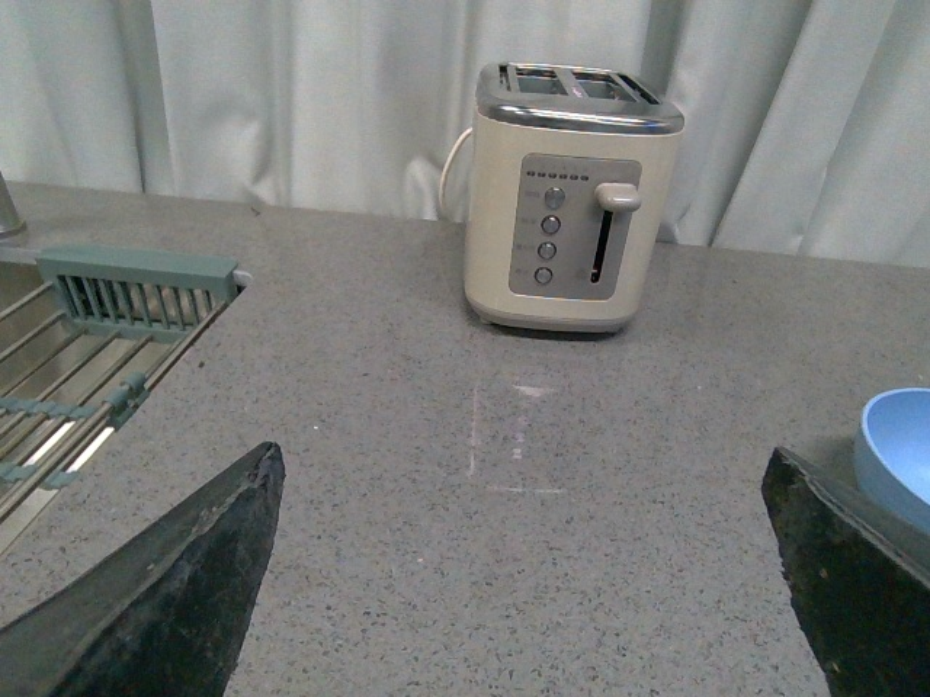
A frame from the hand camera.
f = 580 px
The separation between the fingertips and the blue bowl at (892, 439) measures 39 centimeters.
